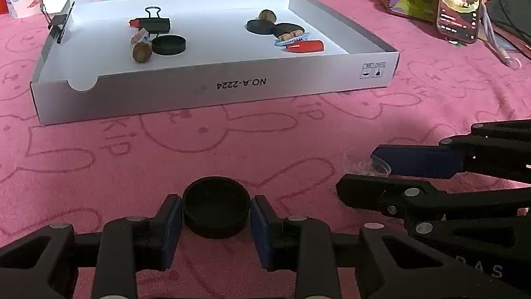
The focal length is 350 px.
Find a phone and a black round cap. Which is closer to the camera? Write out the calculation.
Phone: at (458, 16), depth ~ 41.6 cm
Black round cap: at (216, 203), depth ~ 16.7 cm
Compare the depths: 16.7 < 41.6
Closer to the camera: black round cap
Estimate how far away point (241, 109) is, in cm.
25.3
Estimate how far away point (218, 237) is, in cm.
16.0
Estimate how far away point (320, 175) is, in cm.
20.1
